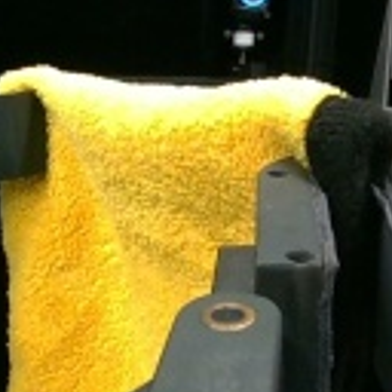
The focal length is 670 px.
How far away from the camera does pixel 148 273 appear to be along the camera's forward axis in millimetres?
169

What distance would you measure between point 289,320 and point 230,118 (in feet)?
0.174

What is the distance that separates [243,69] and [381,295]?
1331mm

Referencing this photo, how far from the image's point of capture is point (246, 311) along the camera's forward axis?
0.231ft

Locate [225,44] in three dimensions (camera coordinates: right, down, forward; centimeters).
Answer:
(6.4, -31.8, 139.0)

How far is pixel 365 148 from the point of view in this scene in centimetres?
10.0

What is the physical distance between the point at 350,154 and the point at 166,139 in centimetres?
5.0

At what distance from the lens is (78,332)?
0.633 ft

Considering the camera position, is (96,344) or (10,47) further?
(10,47)

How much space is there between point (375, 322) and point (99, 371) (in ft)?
0.378

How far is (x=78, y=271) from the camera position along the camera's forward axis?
0.190m

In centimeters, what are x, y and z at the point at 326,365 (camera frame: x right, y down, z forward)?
(1.6, 2.0, 7.8)

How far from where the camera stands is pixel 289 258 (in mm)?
77

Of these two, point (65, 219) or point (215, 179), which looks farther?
point (65, 219)

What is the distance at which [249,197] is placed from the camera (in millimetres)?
123

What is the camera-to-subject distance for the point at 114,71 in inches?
49.55

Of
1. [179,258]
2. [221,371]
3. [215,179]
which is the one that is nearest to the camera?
[221,371]

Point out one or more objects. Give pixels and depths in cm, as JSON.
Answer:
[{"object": "cloth", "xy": [142, 215], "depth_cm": 16.1}]
